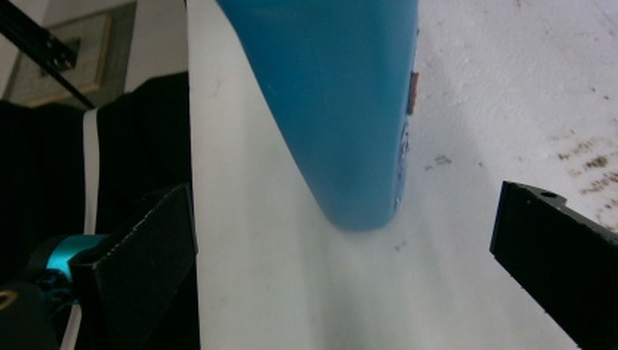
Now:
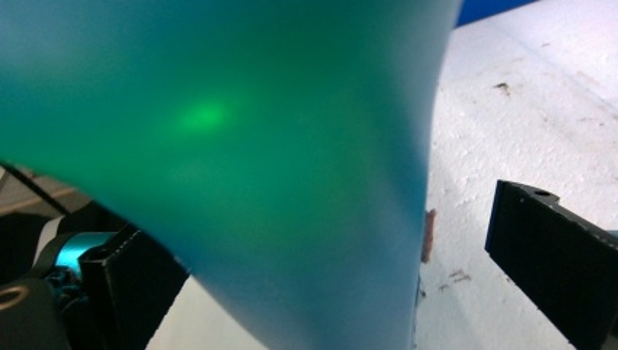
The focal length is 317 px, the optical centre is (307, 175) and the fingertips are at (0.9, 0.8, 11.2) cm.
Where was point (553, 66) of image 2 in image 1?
out of view
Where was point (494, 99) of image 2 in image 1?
[505, 10]
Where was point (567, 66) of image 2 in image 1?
out of view
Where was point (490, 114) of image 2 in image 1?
[497, 24]
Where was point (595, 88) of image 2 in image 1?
[603, 2]
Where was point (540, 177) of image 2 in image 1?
[526, 85]
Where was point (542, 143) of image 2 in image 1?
[538, 54]
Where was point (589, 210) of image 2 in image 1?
[559, 114]
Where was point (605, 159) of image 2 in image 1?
[588, 71]
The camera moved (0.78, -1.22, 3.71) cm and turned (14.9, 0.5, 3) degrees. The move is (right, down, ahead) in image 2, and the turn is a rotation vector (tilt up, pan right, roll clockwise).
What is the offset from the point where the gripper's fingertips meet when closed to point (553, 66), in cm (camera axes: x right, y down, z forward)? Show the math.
Match in image 1: out of view, so can't triangulate
Estimated depth ≈ 22.3 cm
Right of the camera = (x - centre x) · depth / focal length = (553 - 307) · 22.3 / 317 = 17.3 cm
Down from the camera = (y - centre y) · depth / focal length = (66 - 175) · 22.3 / 317 = -7.7 cm
Offset = (right, down, depth) - fingertips = (17.3, -7.7, 22.3) - (0.9, 0.8, 11.2) = (16.4, -8.5, 11.1) cm
Between the fingers? no
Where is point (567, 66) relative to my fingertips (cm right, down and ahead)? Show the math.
Match in image 1: out of view, so can't triangulate
Estimated depth ≈ 22.0 cm
Right of the camera ≈ 18.2 cm
Down from the camera ≈ -7.6 cm
Offset = (right, down, depth) - fingertips = (18.2, -7.6, 22.0) - (0.9, 0.8, 11.2) = (17.3, -8.4, 10.8) cm
Between the fingers? no
